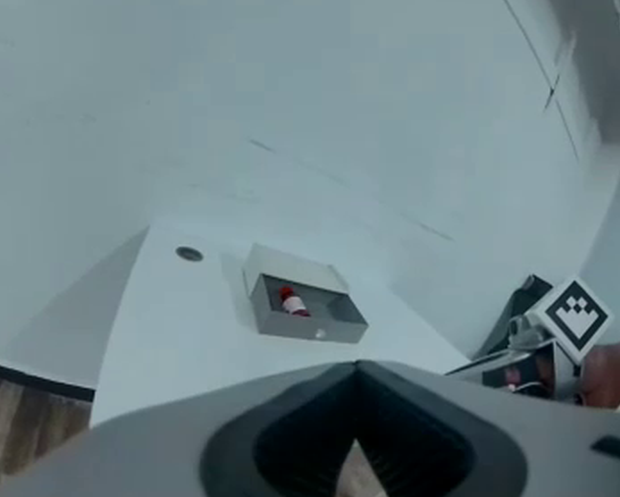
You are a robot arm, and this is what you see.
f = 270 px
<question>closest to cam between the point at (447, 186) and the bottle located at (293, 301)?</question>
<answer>bottle located at (293, 301)</answer>
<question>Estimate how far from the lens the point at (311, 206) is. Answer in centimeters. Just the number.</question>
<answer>81.5</answer>
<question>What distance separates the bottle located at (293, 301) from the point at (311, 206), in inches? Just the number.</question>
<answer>13.8</answer>
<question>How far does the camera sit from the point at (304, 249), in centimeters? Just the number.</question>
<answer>86.8</answer>
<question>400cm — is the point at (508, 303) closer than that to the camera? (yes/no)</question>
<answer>yes</answer>
